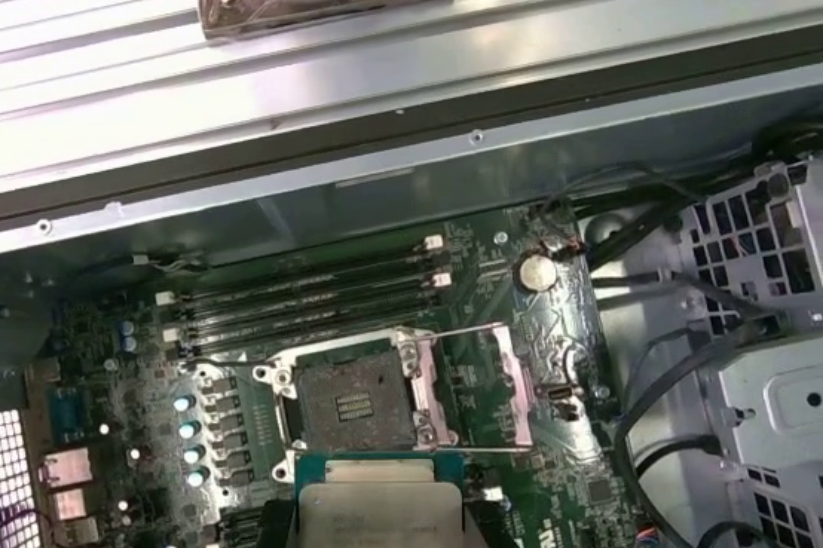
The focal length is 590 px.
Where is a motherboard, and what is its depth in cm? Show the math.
Pixel: (444, 336)
Endpoints: (50, 489), (613, 387)
Size in the image = sqrt((613 - 50)^2 + (489 - 387)^2) = 572 px
True size: about 30.1 cm
Depth = focal length * true size / size in the image = 590 * 30.1 / 572 = 31.0 cm
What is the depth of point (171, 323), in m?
0.316
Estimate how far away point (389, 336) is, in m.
0.325
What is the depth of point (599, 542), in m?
0.316
